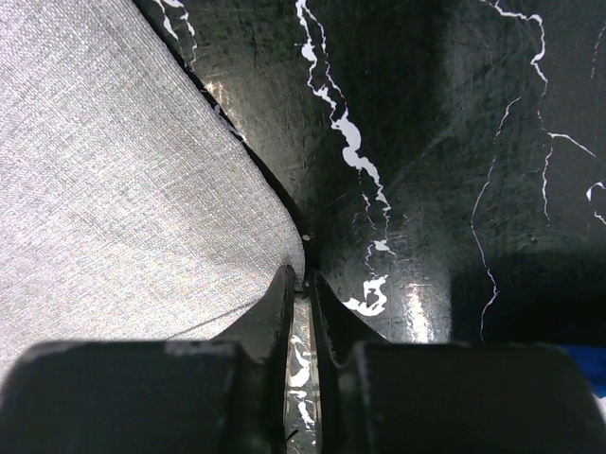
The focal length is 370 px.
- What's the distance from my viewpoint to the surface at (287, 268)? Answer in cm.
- approx. 14.5 centimeters
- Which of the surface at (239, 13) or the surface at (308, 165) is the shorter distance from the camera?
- the surface at (239, 13)
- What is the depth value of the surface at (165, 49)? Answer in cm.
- approx. 10.9 centimeters
